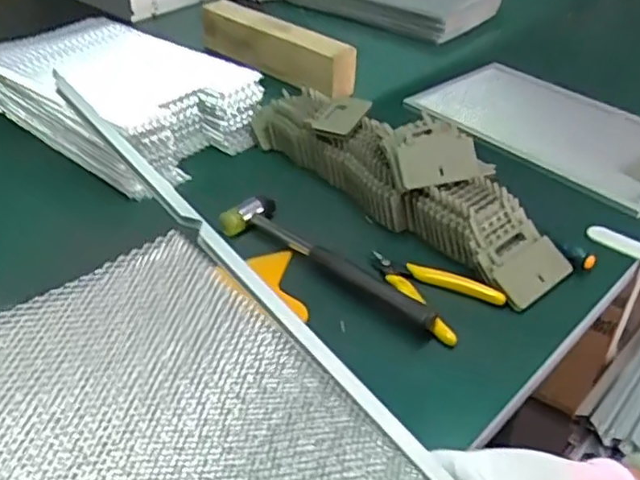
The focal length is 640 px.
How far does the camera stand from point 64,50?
876 mm

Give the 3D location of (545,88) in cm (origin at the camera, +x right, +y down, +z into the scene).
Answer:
(32.0, -21.4, 91.3)

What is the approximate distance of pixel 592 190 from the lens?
0.713m

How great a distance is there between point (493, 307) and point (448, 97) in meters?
0.439

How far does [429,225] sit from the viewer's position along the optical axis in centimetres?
61.0

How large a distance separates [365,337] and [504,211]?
19.6cm

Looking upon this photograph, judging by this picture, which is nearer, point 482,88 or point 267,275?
point 267,275

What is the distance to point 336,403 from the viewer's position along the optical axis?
381mm

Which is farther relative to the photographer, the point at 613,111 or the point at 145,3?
the point at 145,3

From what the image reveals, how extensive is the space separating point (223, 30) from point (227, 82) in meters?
0.208

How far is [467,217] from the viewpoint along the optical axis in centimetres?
59.2

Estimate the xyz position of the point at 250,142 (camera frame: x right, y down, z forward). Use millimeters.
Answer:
(-82, -115, 756)

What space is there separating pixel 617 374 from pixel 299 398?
0.435 m

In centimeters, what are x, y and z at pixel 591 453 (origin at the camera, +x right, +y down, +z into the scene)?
(26.8, 21.1, 63.1)

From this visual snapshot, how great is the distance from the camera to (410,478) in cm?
35.3

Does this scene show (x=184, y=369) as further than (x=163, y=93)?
No

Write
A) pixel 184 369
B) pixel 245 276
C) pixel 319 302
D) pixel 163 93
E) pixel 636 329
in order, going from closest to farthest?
1. pixel 184 369
2. pixel 245 276
3. pixel 319 302
4. pixel 636 329
5. pixel 163 93

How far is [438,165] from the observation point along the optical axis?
0.614 metres

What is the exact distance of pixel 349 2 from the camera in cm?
112.0

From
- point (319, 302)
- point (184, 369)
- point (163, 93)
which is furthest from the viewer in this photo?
point (163, 93)

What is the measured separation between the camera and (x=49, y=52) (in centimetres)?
86.9

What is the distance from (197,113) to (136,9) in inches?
17.61

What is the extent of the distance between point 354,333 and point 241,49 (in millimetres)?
577
